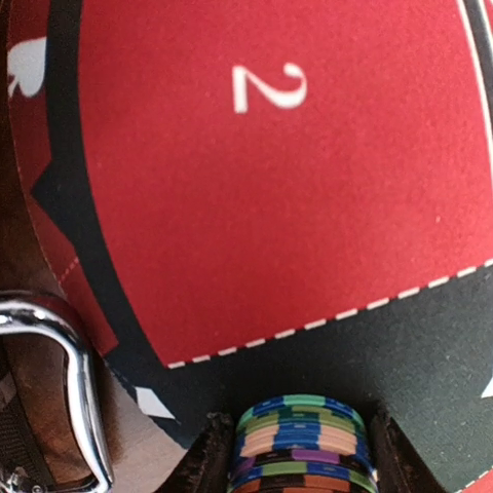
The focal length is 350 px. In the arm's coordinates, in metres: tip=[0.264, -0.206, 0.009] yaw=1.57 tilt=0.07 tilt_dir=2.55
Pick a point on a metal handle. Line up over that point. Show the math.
Metal handle: pixel (14, 312)
Going straight down, the gripper lands at: (302, 431)
Gap right in the picture ≈ -0.065 m
Gap up in the picture ≈ 0.051 m
Picture right, in the arm's axes = (cos(yaw), sin(yaw)) = (cos(1.57), sin(1.57)) = (0.001, 1.000)
Picture up, in the arm's axes = (-sin(yaw), cos(yaw)) = (-1.000, 0.001)
Move = gap right × picture right + gap up × picture up = -0.065 × (0.001, 1.000) + 0.051 × (-1.000, 0.001) = (-0.051, -0.065) m
New position = tip + move = (0.264, -0.206) + (-0.051, -0.065) = (0.213, -0.271) m
Distance to move = √((-0.051)² + (-0.065)²) = 0.083 m
Lined up already (within 0.02 m)? 0.083 ≥ 0.02, so no
